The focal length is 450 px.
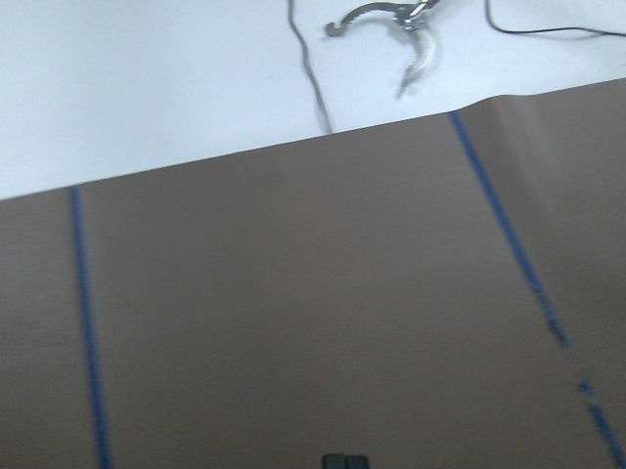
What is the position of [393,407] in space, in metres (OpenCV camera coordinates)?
(0.067, 0.143, 0.380)

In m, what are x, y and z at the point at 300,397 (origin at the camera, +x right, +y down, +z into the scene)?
(-0.011, 0.135, 0.385)

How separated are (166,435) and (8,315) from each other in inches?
7.38

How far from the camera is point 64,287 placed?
42.4cm

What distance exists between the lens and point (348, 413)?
1.244 feet

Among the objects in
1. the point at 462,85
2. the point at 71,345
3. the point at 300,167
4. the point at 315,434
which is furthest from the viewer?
the point at 462,85

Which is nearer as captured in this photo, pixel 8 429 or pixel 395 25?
pixel 8 429

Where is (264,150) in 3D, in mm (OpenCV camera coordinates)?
(-51, -90, 476)

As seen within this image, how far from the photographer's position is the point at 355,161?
0.468 metres

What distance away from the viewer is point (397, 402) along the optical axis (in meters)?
0.381

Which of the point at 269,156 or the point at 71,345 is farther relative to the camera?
the point at 269,156

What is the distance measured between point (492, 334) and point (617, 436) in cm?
12.3

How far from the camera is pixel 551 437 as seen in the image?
36.9cm

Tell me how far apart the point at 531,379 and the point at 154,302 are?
0.338 m

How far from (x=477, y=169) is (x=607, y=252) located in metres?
0.143

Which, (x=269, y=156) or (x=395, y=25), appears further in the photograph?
(x=395, y=25)

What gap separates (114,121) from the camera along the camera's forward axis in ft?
1.829

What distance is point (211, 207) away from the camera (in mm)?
452

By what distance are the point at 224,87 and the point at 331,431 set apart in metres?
0.421

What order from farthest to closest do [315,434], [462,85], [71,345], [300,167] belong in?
[462,85] > [300,167] > [71,345] > [315,434]

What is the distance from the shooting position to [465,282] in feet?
1.372

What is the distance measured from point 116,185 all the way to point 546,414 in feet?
1.479

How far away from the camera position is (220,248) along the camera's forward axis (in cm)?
43.6
